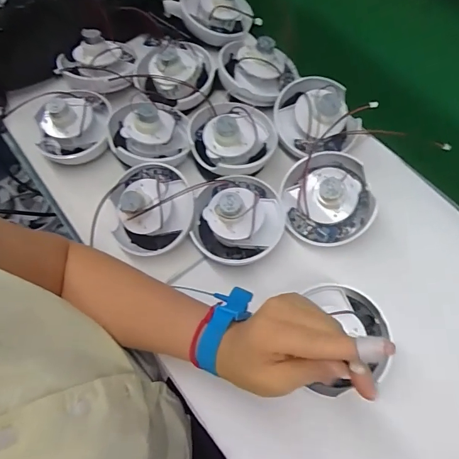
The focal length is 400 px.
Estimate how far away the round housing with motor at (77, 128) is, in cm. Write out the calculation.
Endpoints: (34, 116), (109, 116)
Actual size ≈ 9.5 cm
Size in pixels = 109 - 34 = 75 px
Distance = focal length × actual size / size in pixels = 400 × 9.5 / 75 = 50.7 cm
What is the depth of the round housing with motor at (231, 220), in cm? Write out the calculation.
Endpoints: (190, 227), (284, 227)
Actual size ≈ 10.7 cm
Size in pixels = 284 - 190 = 94 px
Distance = focal length × actual size / size in pixels = 400 × 10.7 / 94 = 45.5 cm
